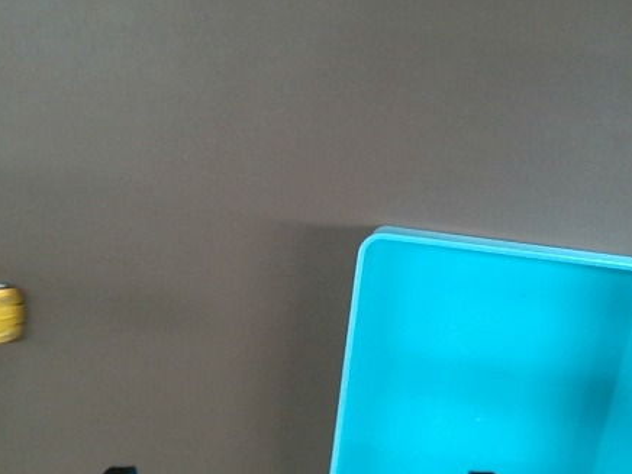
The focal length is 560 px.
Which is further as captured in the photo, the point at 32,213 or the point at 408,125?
the point at 32,213

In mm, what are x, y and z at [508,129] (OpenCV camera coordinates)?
(145, -81, 424)

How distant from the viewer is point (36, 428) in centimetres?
49.7

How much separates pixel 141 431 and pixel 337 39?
14.33 inches

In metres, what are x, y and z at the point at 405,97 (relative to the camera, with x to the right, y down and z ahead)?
(0.067, -0.104, 0.427)

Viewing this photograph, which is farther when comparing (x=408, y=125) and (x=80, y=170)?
(x=80, y=170)

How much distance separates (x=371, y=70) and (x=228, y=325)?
9.12 inches

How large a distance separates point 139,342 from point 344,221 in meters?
0.201

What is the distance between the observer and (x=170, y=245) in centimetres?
46.0

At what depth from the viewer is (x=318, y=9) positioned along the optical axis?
422 mm

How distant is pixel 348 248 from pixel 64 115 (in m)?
0.244

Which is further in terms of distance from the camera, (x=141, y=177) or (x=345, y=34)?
(x=141, y=177)

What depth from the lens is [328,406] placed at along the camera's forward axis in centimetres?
46.9

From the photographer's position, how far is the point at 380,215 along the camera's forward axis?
17.38 inches

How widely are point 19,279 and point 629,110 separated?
1.650ft

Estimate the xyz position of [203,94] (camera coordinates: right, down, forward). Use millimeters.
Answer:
(-85, -107, 439)

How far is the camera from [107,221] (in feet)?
1.513

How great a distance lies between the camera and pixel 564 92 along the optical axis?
416 millimetres

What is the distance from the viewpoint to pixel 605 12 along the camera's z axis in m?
0.405

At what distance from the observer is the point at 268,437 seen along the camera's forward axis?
47.8 cm

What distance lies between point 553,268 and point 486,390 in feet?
0.374
